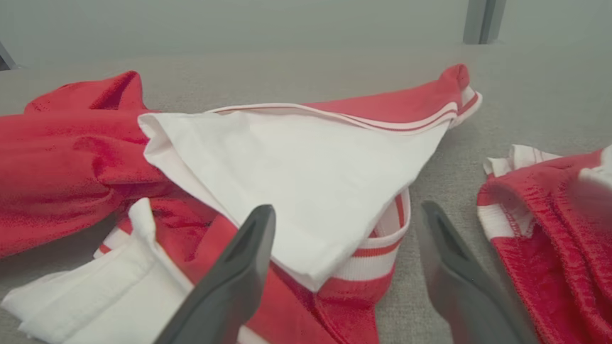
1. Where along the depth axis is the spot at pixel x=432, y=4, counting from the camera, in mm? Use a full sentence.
Along the camera's viewing axis, the spot at pixel x=432, y=4 is 575 mm out.
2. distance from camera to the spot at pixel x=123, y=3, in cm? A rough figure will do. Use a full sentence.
The camera sees the spot at pixel x=123, y=3 at a depth of 65 cm.
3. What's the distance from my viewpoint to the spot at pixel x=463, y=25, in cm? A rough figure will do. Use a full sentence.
Seen from the camera, the spot at pixel x=463, y=25 lies at a depth of 59 cm.
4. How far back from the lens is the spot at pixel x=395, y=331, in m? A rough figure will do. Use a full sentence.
The estimated depth of the spot at pixel x=395, y=331 from the camera is 0.16 m.
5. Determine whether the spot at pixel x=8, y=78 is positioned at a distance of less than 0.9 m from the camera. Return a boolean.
true
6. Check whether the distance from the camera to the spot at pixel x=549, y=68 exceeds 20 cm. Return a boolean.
true
